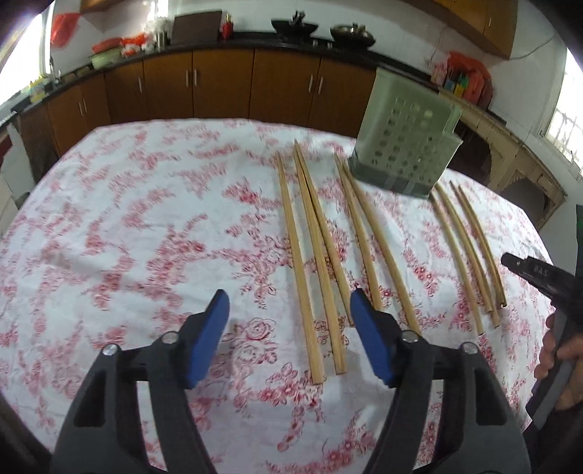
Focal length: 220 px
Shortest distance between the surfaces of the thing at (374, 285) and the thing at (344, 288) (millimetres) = 18 mm
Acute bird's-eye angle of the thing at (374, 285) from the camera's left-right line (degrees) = 78 deg
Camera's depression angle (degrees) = 49 deg
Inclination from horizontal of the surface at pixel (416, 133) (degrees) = 87 deg
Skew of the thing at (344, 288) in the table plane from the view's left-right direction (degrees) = 68 deg
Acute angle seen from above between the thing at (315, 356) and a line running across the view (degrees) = 79 deg
